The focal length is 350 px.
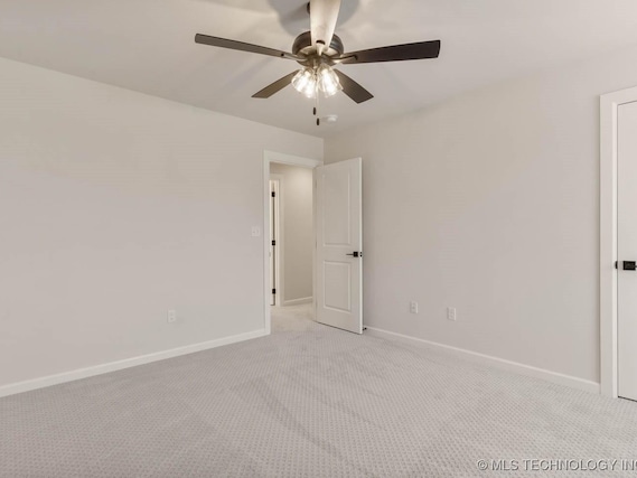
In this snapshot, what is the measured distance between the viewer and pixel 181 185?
3.42 metres

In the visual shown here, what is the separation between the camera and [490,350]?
3.05 m

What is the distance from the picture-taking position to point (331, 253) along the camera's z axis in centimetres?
437

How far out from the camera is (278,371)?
2968mm

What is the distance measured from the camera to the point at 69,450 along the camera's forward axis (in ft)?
6.17

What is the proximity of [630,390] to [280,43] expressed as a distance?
3331 mm

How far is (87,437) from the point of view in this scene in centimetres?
200

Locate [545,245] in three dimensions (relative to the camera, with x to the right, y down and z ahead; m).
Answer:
(1.79, 0.05, 2.72)

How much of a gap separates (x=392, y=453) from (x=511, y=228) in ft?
6.70

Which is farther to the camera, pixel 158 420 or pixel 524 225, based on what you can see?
pixel 524 225

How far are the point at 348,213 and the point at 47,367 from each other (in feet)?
10.3

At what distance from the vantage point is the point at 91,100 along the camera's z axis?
9.53 ft

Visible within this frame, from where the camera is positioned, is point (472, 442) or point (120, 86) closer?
point (472, 442)

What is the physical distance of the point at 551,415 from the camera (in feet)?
7.18

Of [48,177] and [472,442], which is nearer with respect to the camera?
[472,442]

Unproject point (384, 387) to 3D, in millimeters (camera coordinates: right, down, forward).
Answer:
(500, 1125, 2617)

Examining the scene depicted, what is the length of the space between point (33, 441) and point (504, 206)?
3.63 meters

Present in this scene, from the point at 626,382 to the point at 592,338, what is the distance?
320mm

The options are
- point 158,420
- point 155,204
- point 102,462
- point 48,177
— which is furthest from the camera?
point 155,204

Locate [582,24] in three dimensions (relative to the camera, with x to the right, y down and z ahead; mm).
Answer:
(1617, -1316, 2107)

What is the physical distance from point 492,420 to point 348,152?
3.18 meters

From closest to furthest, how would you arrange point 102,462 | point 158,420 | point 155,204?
point 102,462, point 158,420, point 155,204

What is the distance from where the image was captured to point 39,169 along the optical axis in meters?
2.69
